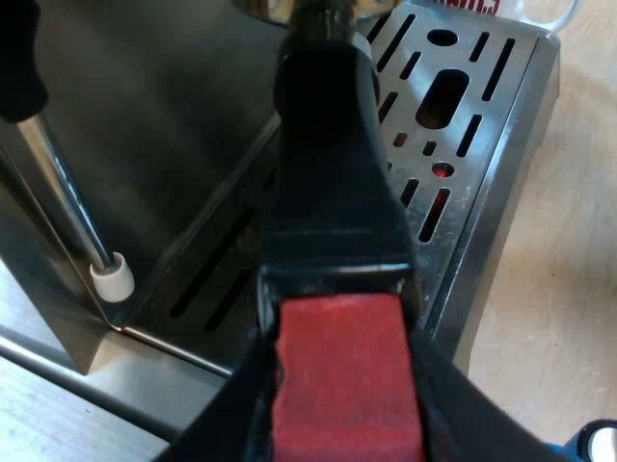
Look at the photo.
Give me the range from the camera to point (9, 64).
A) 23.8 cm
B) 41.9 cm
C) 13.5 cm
C
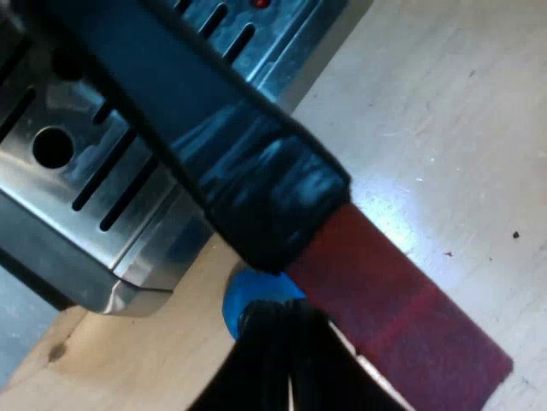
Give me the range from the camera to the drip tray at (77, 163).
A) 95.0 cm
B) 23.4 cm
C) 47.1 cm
B
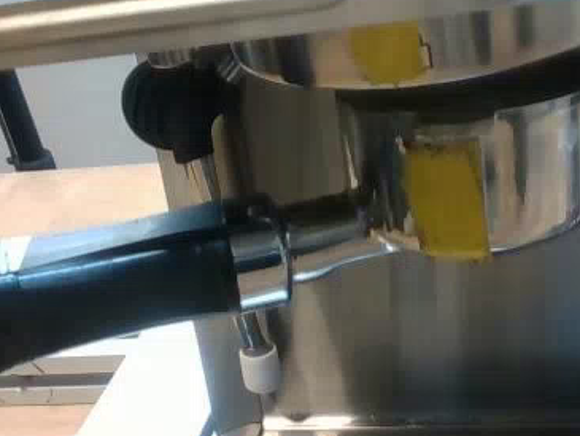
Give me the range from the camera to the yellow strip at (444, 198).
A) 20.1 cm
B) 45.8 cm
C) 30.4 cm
A
